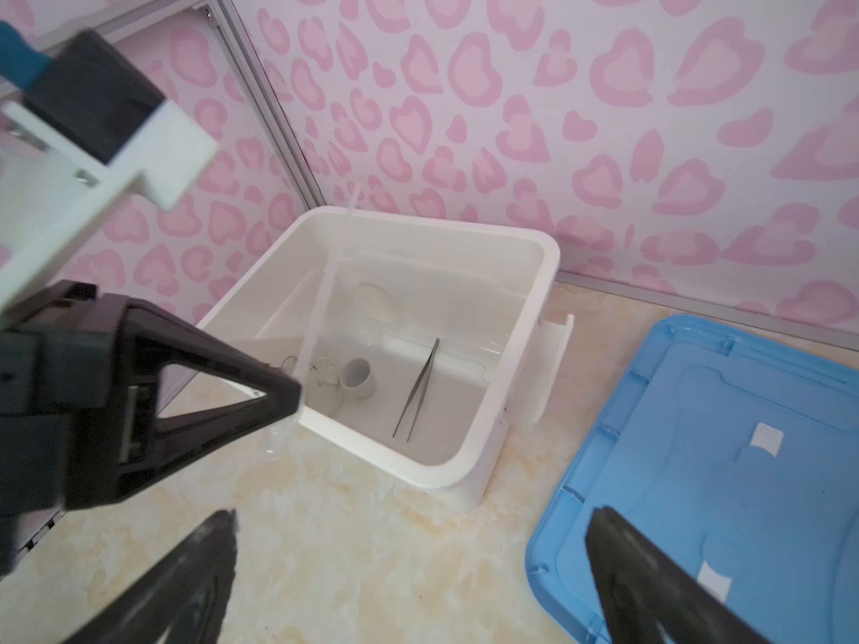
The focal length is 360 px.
Which way must the blue lid at <755, 452> move to reach the metal tweezers at <426, 372>, left or right?
A. right
B. left
B. left
If the gripper stays perfectly still, does the small white cup at <357, 377> have to move to the right to line up with it?
A. Yes
B. No
A. Yes
Which horizontal direction in the frame leads the large white bin at <454, 283> to the blue lid at <755, 452>?
A. left
B. right
B. right
Moving the blue lid at <755, 452> so it sits at the small white cup at <357, 377>: farther from the camera, or closer to the camera?
A. farther
B. closer
A. farther
With the metal tweezers at <426, 372> as the destination, does the blue lid at <755, 452> travel closer to the camera or farther from the camera?
A. closer
B. farther
B. farther
The large white bin at <454, 283> is the goal: which vertical direction on screen gets the blue lid at <755, 452> there?
A. up
B. down
A. up
